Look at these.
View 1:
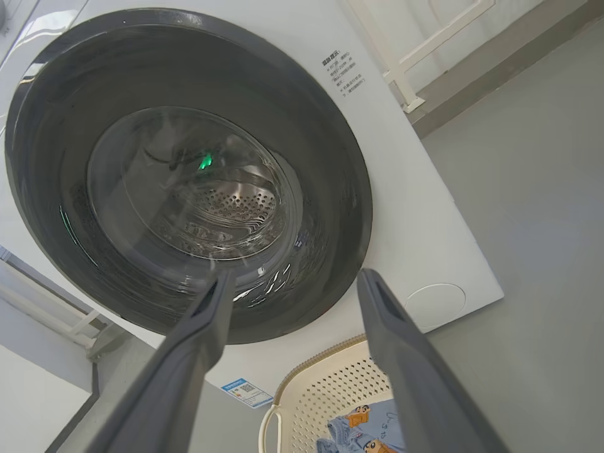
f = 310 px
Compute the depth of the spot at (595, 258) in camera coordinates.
It's 48 cm away.
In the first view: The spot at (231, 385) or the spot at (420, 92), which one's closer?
The spot at (231, 385) sits closer.
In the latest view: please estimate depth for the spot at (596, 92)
Estimated at 70 cm.
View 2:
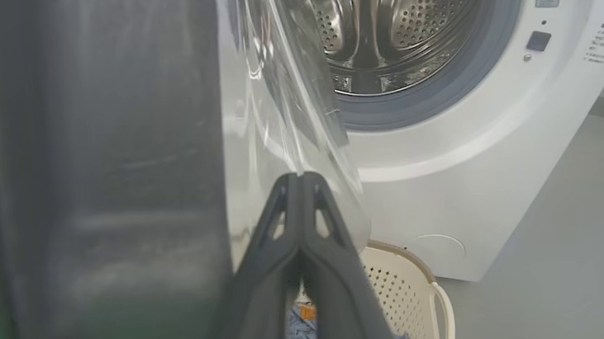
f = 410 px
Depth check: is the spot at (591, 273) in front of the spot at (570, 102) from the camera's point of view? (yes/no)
No.
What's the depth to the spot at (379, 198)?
Close to 61 cm.
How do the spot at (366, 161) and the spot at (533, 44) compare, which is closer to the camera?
It looks like the spot at (533, 44) is nearer.
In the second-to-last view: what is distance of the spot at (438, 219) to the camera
Roughly 43 cm.
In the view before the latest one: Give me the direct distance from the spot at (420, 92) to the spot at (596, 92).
Estimated: 51 cm.
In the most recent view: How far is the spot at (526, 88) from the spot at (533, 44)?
I'd say 6 cm.
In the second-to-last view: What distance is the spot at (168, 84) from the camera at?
31 cm or so.
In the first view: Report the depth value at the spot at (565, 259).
The spot at (565, 259) sits about 51 cm away.
